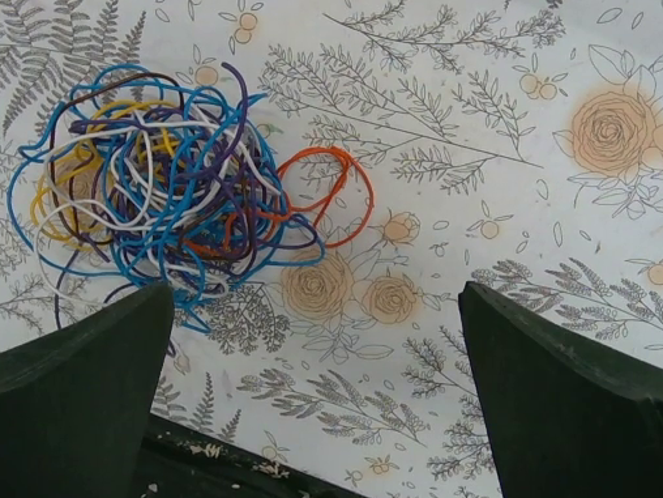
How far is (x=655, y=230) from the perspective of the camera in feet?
0.868

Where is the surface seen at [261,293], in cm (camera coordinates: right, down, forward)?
(-3.9, 2.5, 28.9)

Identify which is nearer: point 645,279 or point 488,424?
point 488,424

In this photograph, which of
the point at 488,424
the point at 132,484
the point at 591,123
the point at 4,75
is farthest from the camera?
the point at 132,484

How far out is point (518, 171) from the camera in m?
0.267

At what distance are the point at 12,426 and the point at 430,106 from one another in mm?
238

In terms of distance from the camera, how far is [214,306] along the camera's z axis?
0.960 ft

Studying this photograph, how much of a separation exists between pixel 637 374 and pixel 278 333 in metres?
0.224

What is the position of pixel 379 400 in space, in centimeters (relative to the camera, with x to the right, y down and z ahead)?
(2.7, 8.5, 29.1)

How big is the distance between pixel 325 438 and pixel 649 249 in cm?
20.2

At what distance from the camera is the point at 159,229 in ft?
0.762

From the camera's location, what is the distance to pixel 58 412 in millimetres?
86

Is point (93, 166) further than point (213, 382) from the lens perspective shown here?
No

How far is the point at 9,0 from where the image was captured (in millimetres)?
279

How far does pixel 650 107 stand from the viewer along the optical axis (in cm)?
25.6

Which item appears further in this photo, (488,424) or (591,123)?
(591,123)

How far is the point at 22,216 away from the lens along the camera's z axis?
29.6 cm

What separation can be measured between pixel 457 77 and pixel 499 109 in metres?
0.027

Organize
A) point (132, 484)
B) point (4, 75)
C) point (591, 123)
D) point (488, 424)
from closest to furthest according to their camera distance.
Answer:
point (488, 424) < point (591, 123) < point (4, 75) < point (132, 484)

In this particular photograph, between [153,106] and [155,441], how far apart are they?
198 mm

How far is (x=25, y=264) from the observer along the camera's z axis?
0.986ft

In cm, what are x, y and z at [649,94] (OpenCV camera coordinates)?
(15.9, -7.7, 25.6)

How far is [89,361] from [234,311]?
0.196 metres
